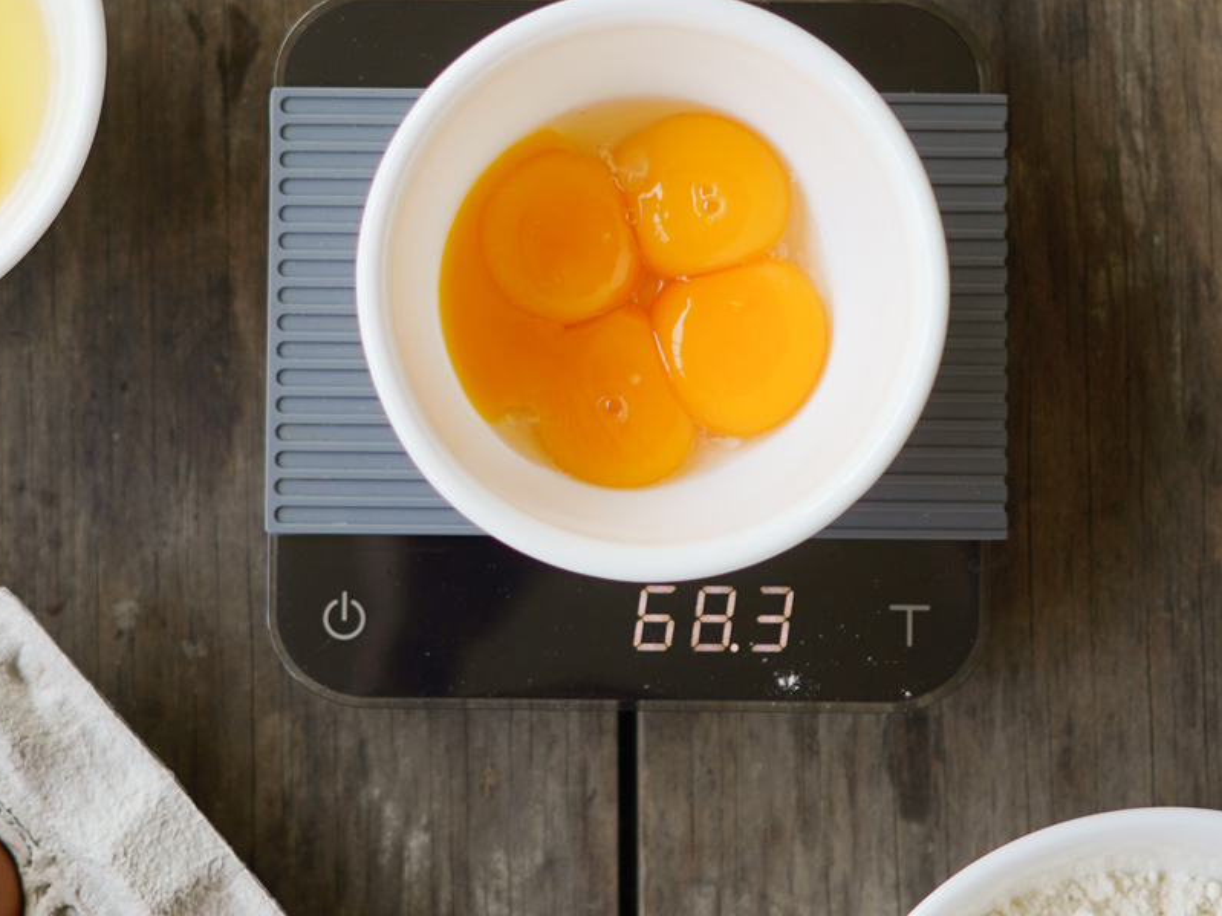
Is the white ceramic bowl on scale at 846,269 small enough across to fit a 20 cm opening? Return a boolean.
True
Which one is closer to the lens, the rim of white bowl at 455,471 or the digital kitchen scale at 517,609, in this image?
Out of the rim of white bowl at 455,471 and the digital kitchen scale at 517,609, closest to the camera is the rim of white bowl.
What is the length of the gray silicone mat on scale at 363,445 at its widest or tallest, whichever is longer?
Tip to tip, the gray silicone mat on scale at 363,445 measures about 17 cm.
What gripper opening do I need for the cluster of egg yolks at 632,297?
The cluster of egg yolks at 632,297 is approximately 8 cm in width.
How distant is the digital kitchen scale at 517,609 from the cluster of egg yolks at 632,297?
Measured point to point, the cluster of egg yolks at 632,297 and the digital kitchen scale at 517,609 are 8 cm apart.
